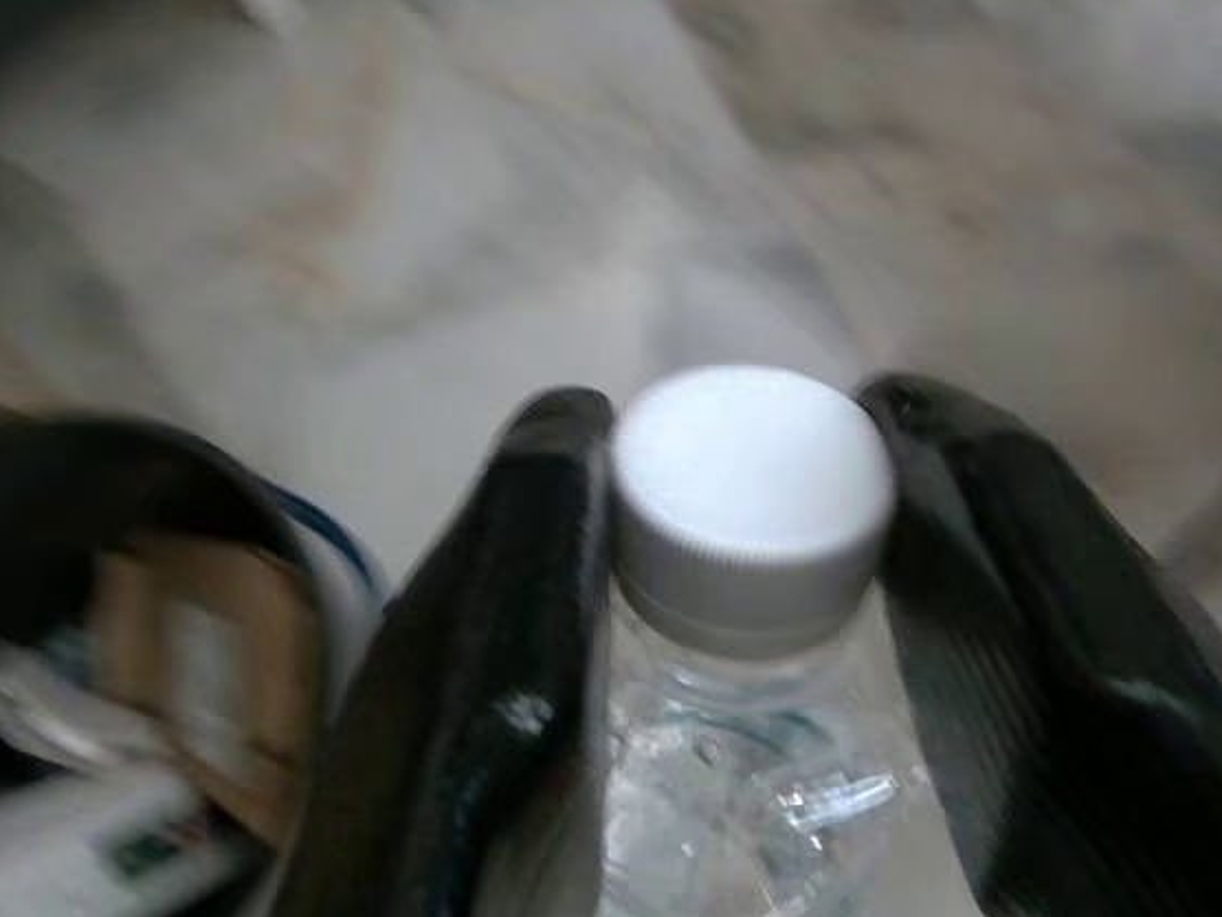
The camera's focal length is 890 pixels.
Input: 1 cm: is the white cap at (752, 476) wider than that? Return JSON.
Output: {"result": true}
